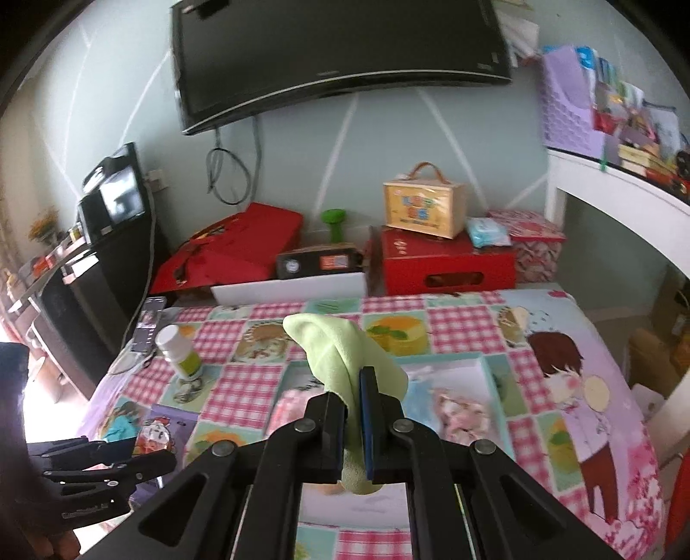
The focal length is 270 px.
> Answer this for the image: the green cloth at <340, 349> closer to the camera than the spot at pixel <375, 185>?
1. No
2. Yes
2.
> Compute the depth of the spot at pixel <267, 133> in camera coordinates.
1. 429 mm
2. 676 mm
2.
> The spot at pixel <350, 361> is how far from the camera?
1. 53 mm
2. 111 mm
2.
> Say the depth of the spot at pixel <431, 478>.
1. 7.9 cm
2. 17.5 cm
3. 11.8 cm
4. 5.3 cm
4.
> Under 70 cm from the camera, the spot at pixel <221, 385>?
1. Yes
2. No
1.
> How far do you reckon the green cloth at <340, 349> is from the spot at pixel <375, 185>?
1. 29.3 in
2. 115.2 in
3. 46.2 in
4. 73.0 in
1.
